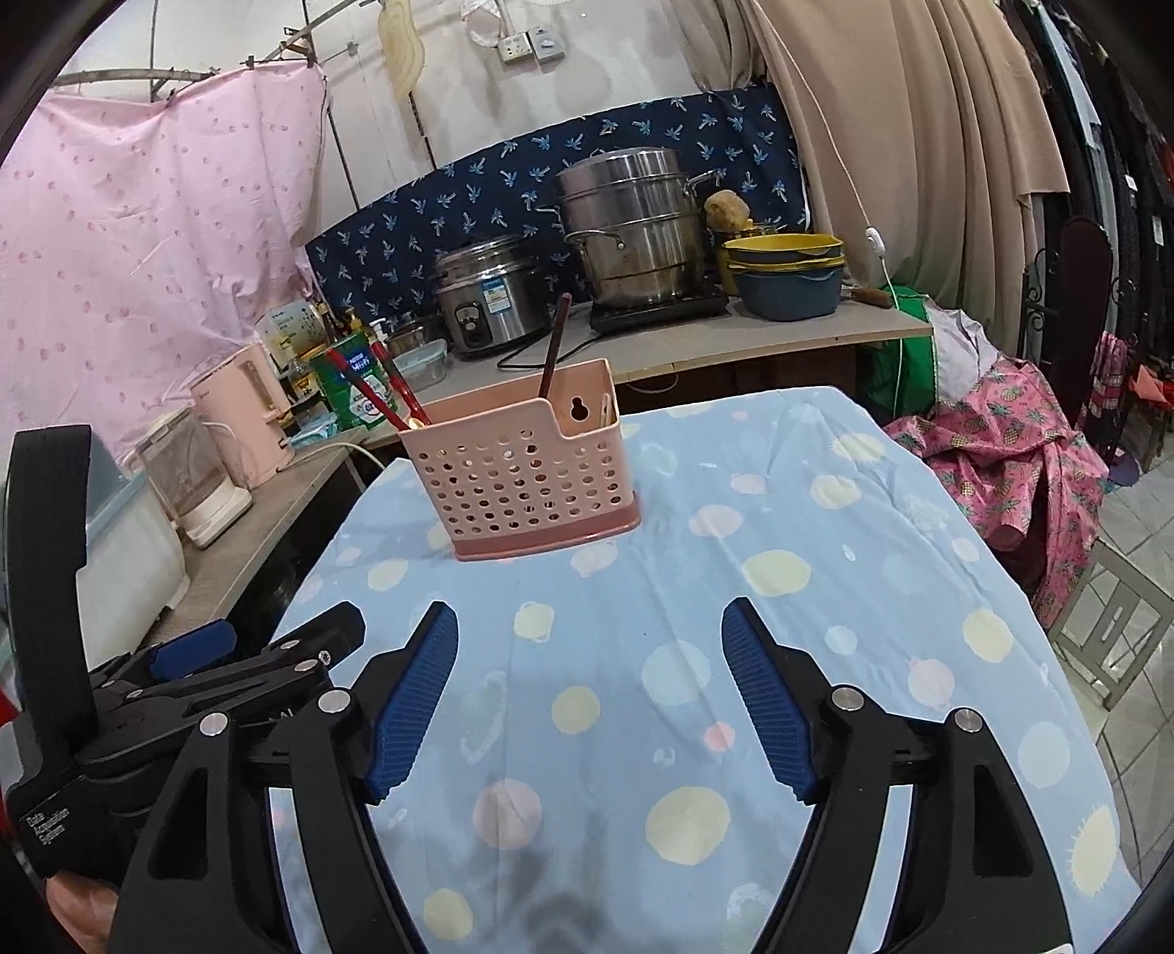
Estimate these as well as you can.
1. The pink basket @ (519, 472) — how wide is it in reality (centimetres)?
17.7 centimetres
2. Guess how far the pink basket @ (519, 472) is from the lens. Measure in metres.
0.376 metres
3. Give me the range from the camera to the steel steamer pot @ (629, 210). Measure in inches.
28.5 inches
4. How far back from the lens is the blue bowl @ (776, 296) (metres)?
0.707 metres
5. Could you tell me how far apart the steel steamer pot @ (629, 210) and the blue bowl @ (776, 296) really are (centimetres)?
31.1 centimetres
